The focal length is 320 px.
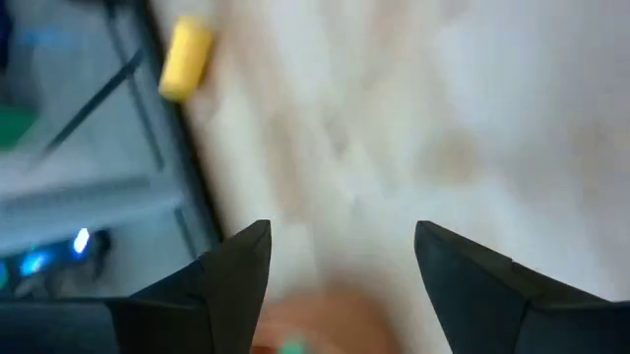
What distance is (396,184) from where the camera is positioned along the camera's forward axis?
0.22 m

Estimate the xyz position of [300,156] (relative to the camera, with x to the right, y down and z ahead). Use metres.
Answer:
(-0.014, -0.019, 0.254)

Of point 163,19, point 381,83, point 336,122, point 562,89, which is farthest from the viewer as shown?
point 163,19

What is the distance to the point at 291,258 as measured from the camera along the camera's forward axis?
0.910 ft

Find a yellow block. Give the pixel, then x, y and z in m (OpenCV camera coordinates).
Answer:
(185, 59), at (-0.112, -0.102, 0.268)

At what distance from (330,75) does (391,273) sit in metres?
0.15

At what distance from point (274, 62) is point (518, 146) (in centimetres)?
18.1

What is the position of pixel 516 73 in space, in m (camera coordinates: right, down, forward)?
(0.107, -0.058, 0.171)

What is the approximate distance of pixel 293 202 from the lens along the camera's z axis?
266 mm

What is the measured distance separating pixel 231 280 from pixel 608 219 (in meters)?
0.19

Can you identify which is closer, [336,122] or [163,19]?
[336,122]

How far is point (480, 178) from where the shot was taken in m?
0.19

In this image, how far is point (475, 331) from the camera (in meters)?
0.07

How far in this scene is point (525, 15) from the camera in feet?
0.54

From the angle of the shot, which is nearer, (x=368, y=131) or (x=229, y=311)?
(x=229, y=311)

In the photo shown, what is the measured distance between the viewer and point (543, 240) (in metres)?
0.18

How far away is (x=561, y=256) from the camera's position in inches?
6.86

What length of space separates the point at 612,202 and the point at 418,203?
97 mm
